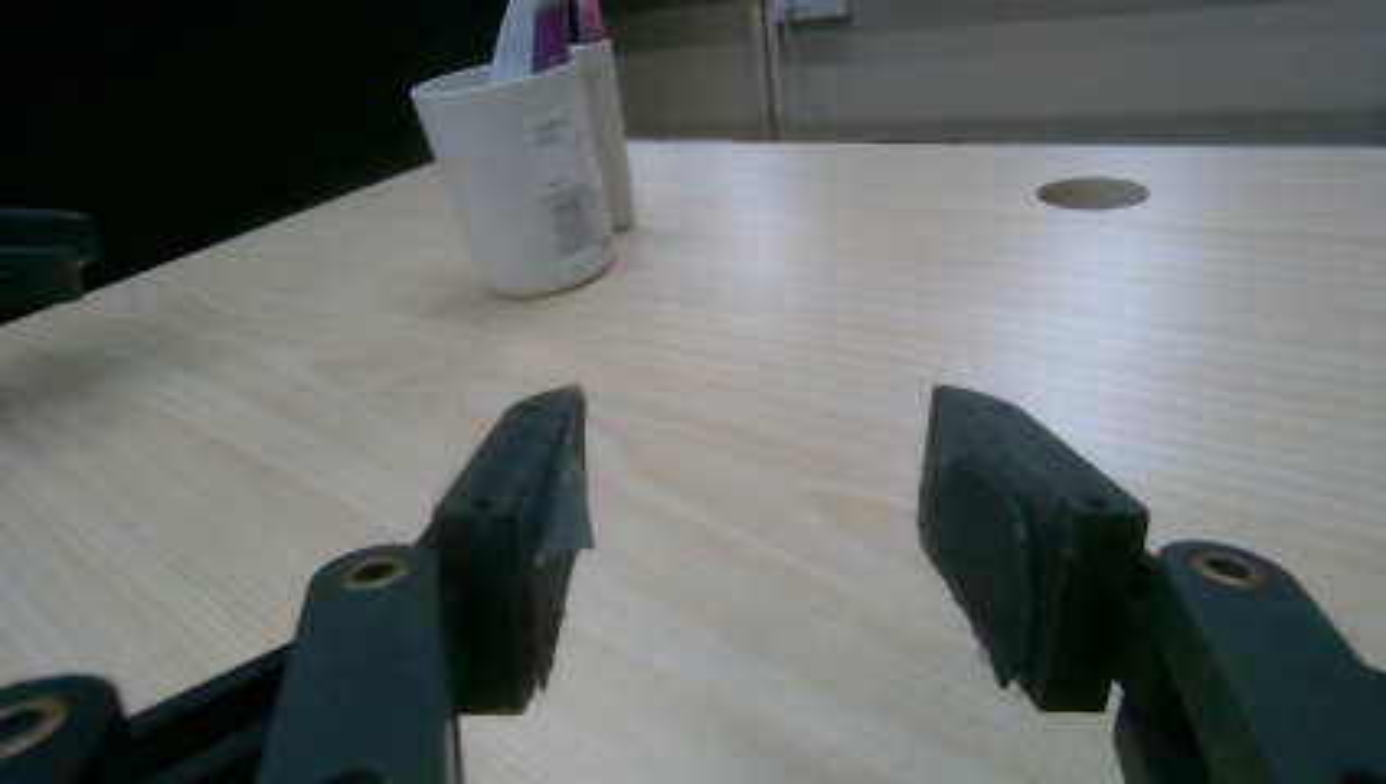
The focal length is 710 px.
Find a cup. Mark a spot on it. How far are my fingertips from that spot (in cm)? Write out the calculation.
Where the fingertips would meet: at (747, 433), depth ≈ 11.2 cm
Cup: at (527, 174), depth ≈ 31.0 cm
Forward = object depth − fingertip depth = 31.0 − 11.2 = 19.8 cm
Right of the fingertips ≈ -8.0 cm
Down from the fingertips ≈ -10.1 cm
Straight-line distance = √(forward² + right² + down²) = √(19.8² + (-8.0)² + (-10.1)²) = 23.6 cm
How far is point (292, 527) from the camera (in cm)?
22.3
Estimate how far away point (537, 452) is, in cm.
8.2
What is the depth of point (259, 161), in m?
0.775
